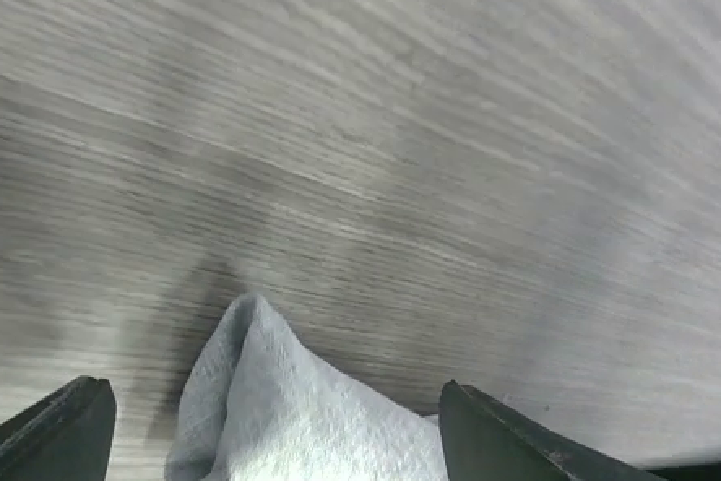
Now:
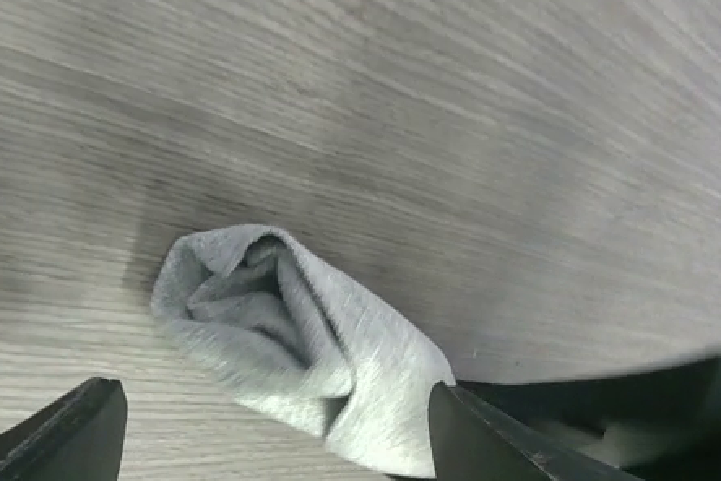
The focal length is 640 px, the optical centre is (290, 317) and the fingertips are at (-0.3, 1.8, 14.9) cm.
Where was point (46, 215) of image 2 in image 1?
[81, 261]
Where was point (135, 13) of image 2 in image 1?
[182, 58]
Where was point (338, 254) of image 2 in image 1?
[374, 299]
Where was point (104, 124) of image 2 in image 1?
[145, 169]
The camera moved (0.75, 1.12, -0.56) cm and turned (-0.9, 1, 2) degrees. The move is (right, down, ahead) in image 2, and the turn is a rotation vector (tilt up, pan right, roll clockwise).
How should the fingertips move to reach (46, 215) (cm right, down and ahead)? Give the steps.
Match in image 1: (81, 261)
Lens distortion: small
With the camera's turn undone = (81, 261) rotated by (0.9, -1, -2) degrees = (66, 258)
Disparity in y = 258 - 215 = 43 px
Pixels from centre = 258 - 317 = -59 px
Depth = (focal length * move down - pixels from centre * move ahead) / disparity = (640 * 1.12 - (-59) * (-0.56)) / 43 = (716.8 - 33.04) / 43 = 683.76 / 43 = 15.9 cm
Right of the camera = (x - centre x) * depth / focal length = (46 - 290) * 15.9 / 640 = -6.1 cm
Down from the camera = (y - centre y) * depth / focal length = (215 - 317) * 15.9 / 640 = -2.5 cm
From the fingertips = (right, down, depth) - fingertips = (-6.1, -2.5, 15.9) - (-0.3, 1.8, 14.9) = (-5.8, -4.3, 1.0) cm
Would the fingertips close on that exact spot? no
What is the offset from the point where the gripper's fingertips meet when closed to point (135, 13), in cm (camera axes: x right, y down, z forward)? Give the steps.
Match in image 1: (182, 58)
Lens distortion: small
With the camera's turn undone = (182, 58) rotated by (0.9, -1, -2) degrees = (160, 50)
Disparity in y = 50 - 13 = 37 px
Pixels from centre = 50 - 317 = -267 px
Depth = (focal length * move down - pixels from centre * move ahead) / disparity = (640 * 1.12 - (-267) * (-0.56)) / 37 = (716.8 - 149.52) / 37 = 567.28 / 37 = 15.3 cm
Right of the camera = (x - centre x) * depth / focal length = (135 - 290) * 15.3 / 640 = -3.7 cm
Down from the camera = (y - centre y) * depth / focal length = (13 - 317) * 15.3 / 640 = -7.3 cm
From the fingertips = (right, down, depth) - fingertips = (-3.7, -7.3, 15.3) - (-0.3, 1.8, 14.9) = (-3.4, -9.1, 0.4) cm
Would the fingertips close on that exact spot? no
